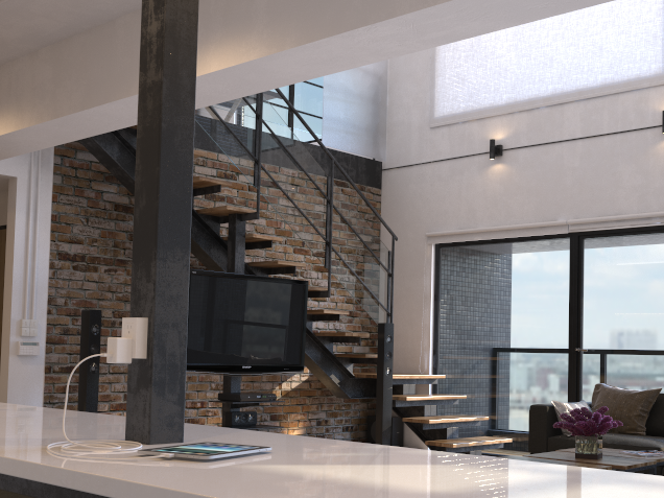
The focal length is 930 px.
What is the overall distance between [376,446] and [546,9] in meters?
1.97

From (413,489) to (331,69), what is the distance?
9.95 feet

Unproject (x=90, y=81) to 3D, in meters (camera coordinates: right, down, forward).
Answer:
(-1.31, -0.90, 5.18)

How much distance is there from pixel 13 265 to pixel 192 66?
5.02m

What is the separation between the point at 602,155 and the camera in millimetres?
7949

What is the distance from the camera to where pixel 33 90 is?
5.63 metres

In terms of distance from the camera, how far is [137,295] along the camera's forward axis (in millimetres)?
2241

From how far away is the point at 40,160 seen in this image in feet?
23.2

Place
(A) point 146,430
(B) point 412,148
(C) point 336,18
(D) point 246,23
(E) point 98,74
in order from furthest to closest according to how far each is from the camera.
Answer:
1. (B) point 412,148
2. (E) point 98,74
3. (D) point 246,23
4. (C) point 336,18
5. (A) point 146,430

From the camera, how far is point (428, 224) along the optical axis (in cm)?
926

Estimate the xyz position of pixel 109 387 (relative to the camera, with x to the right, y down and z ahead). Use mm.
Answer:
(-1751, 1096, 7356)

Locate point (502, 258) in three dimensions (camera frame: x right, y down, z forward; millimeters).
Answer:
(1610, 88, 8663)

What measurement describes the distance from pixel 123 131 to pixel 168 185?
4.93 meters

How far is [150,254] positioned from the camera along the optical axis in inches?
87.2

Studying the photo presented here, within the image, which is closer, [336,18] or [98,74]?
[336,18]

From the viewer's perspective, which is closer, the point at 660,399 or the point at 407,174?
the point at 660,399

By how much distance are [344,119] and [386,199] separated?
97 cm

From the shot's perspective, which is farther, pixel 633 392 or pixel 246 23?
pixel 633 392

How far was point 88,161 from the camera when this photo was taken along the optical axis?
7374mm

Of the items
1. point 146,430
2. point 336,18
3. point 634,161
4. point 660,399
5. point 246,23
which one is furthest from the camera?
point 634,161

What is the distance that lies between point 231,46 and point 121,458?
282cm

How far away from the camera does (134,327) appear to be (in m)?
2.18

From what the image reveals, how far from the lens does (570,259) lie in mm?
8119
